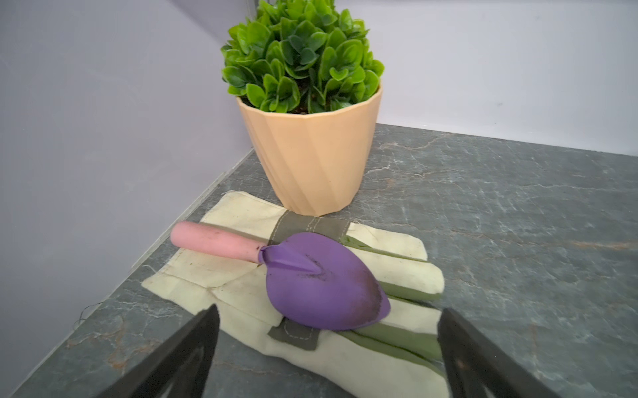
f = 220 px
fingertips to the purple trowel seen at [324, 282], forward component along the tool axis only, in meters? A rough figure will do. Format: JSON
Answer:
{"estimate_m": 0.07}
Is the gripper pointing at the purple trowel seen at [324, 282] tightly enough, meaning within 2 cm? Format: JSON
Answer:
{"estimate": false}
